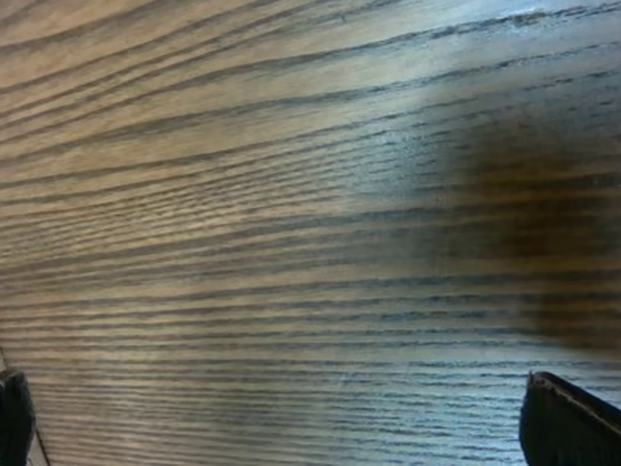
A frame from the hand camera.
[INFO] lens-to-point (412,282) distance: 12.2 cm.
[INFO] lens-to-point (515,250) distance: 11.4 cm.
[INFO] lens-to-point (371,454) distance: 13.6 cm.
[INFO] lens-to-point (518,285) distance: 11.5 cm.
